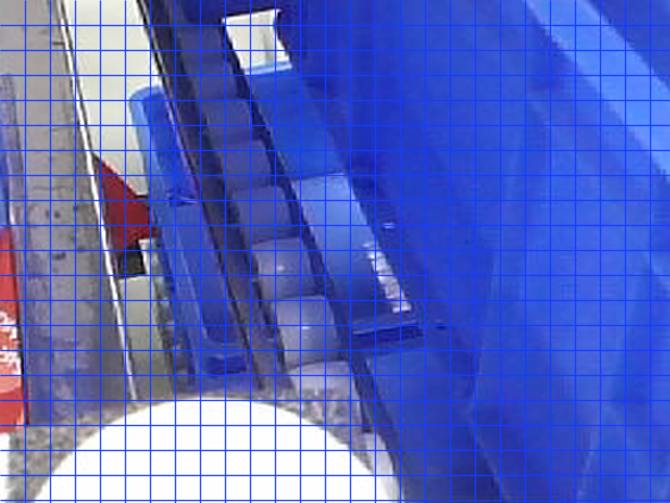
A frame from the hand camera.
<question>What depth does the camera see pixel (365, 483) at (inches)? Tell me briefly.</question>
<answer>The camera is 4.0 in from pixel (365, 483).</answer>
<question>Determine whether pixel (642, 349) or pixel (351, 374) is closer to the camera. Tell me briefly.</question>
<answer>The nearer one is pixel (642, 349).</answer>
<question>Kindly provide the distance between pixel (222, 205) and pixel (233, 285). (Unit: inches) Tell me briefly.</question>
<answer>~1.8 in</answer>
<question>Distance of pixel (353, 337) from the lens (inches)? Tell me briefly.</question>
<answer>Pixel (353, 337) sits about 16.9 in away.</answer>
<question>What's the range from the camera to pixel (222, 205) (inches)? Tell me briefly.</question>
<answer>Around 19.6 in.</answer>
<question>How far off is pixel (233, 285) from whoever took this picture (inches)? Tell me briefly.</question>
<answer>Maybe 18.5 in.</answer>
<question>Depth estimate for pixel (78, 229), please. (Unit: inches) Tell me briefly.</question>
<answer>Roughly 17.1 in.</answer>
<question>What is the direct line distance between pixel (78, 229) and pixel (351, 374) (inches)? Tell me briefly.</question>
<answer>The distance is about 4.6 in.</answer>
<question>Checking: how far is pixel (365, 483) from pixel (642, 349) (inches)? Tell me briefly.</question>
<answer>6.9 in or so.</answer>
